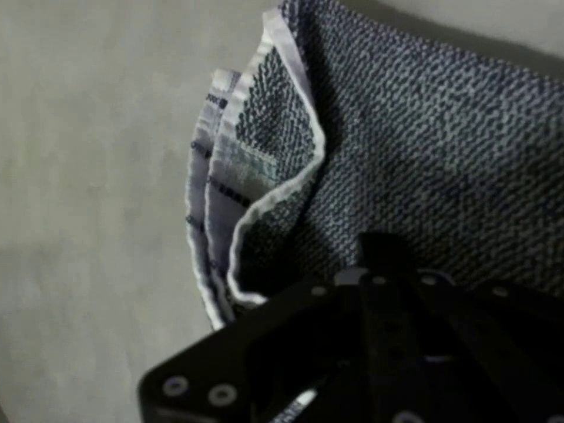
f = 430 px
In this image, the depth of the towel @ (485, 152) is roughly 141mm.
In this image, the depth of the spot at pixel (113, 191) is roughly 358mm.
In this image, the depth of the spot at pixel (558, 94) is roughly 129mm.
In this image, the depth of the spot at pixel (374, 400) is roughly 73mm.
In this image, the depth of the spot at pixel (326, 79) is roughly 177mm.
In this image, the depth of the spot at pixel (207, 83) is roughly 281mm.
